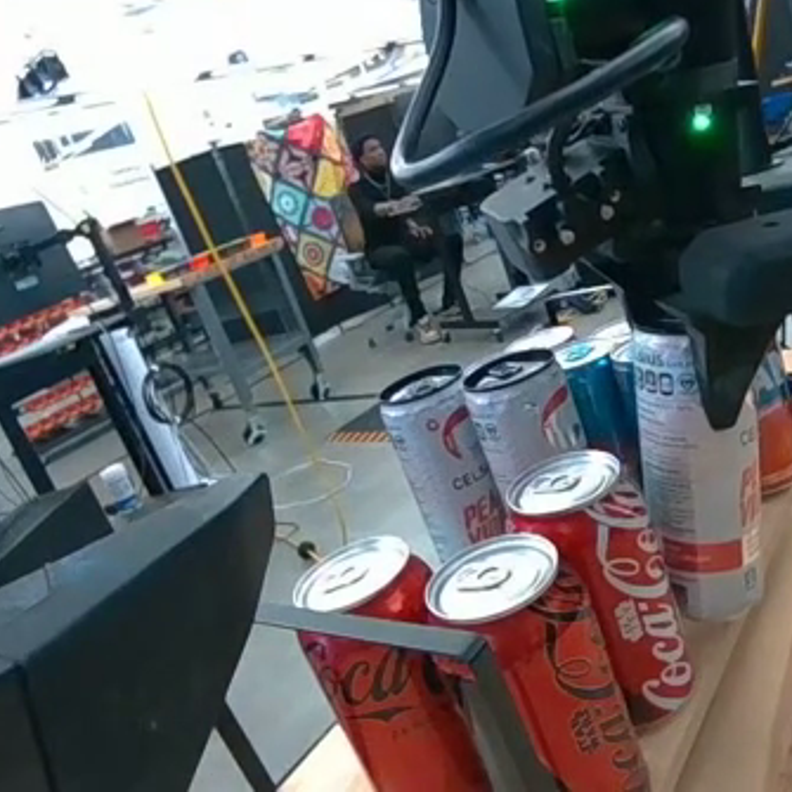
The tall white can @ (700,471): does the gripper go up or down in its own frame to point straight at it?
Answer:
down
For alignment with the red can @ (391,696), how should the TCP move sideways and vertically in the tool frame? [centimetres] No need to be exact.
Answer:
5 left, then 18 down
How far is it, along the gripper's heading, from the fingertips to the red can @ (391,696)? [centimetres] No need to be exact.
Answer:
15
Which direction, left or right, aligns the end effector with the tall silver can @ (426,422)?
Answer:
left
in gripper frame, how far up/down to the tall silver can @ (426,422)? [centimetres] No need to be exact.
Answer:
12 down
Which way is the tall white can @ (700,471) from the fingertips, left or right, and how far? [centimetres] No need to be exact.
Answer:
9 right
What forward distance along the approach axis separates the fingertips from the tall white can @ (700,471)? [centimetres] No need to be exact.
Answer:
23
